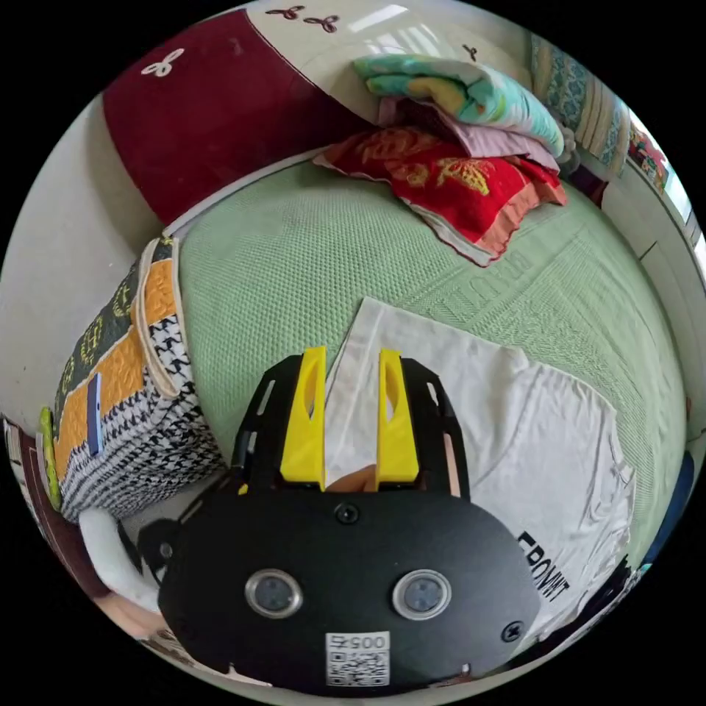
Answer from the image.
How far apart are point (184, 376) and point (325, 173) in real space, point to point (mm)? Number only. 480
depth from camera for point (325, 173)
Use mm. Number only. 345
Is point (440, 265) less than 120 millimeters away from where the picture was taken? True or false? False.
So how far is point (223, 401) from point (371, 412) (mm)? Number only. 171
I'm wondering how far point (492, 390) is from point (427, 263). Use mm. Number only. 182
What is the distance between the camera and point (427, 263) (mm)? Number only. 254
